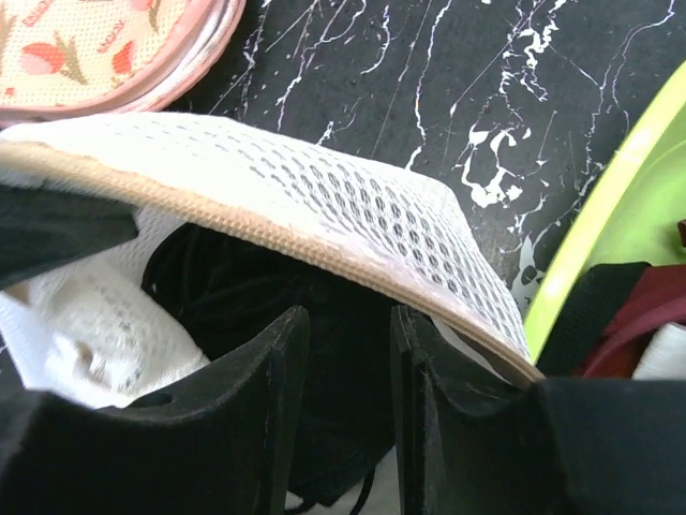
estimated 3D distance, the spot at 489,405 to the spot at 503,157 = 0.188 m
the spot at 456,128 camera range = 0.236 m
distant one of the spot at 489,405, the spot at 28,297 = the spot at 28,297
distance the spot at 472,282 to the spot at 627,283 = 0.103 m
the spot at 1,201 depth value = 0.084 m
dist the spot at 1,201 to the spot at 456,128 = 0.200 m
